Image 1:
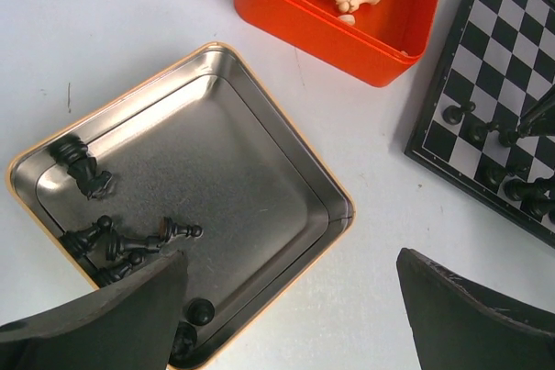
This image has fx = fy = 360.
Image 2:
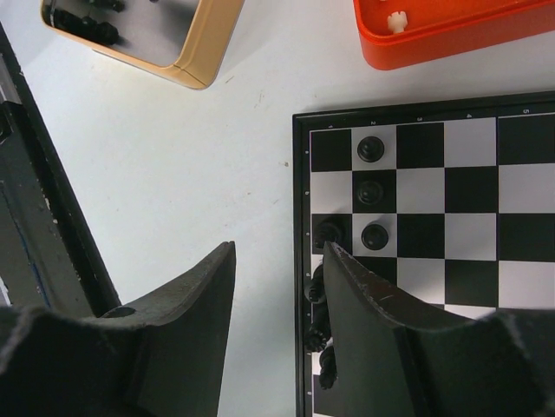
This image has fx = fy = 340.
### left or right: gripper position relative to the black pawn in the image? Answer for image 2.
left

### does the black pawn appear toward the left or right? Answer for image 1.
left

